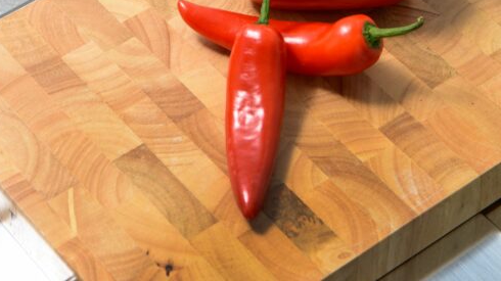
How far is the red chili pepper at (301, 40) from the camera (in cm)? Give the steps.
Endpoints: (178, 6), (422, 25)
Actual span ≈ 12.5 cm
Span in pixels = √((422 - 178)² + (25 - 6)²) = 245 px
Focal length ≈ 2270 px
Depth = focal length × actual span / span in pixels = 2270 × 12.5 / 245 = 115.8 cm
